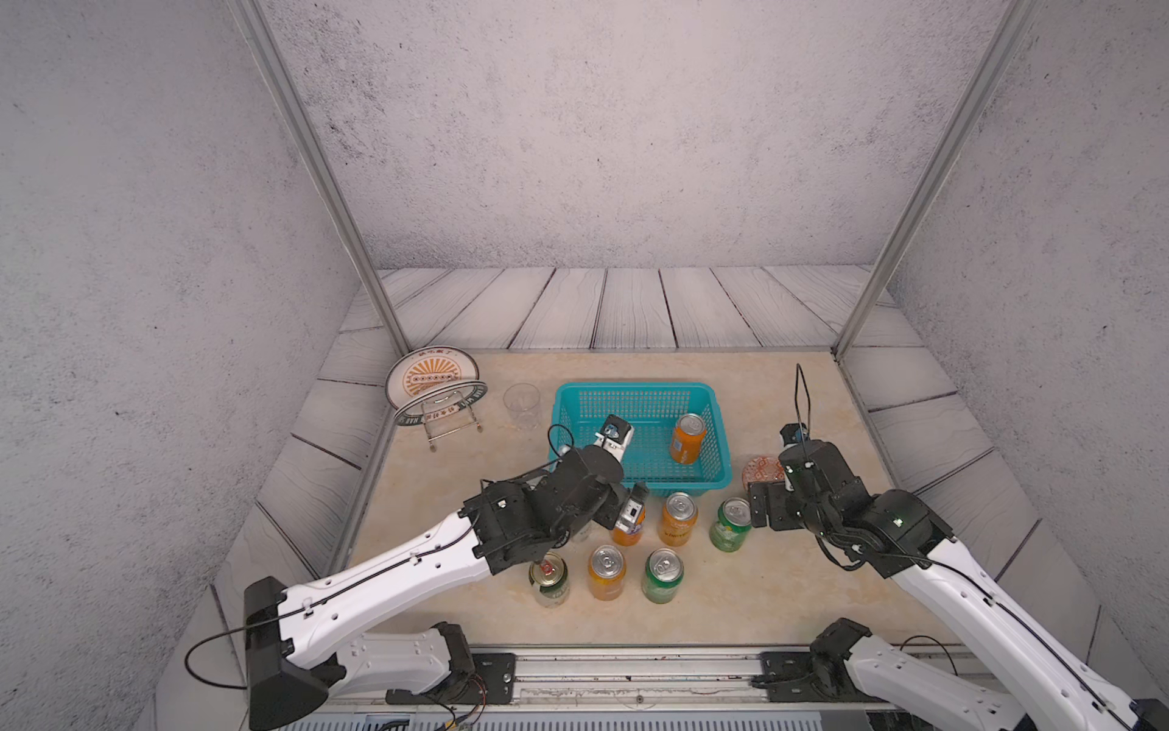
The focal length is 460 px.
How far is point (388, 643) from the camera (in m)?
0.554
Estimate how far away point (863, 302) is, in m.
1.130
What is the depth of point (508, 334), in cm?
123.4
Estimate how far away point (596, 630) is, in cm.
79.8
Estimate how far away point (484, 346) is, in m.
1.269
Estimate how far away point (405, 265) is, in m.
1.069
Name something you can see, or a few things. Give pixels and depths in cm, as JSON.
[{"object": "green can", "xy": [729, 530], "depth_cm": 81.6}, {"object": "wire plate stand", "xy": [444, 412], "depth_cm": 105.2}, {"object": "decorated plate on stand", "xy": [419, 373], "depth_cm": 98.5}]
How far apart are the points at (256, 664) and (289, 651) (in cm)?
2.3
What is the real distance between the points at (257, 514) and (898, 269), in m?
1.345
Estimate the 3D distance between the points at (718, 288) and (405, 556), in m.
0.918
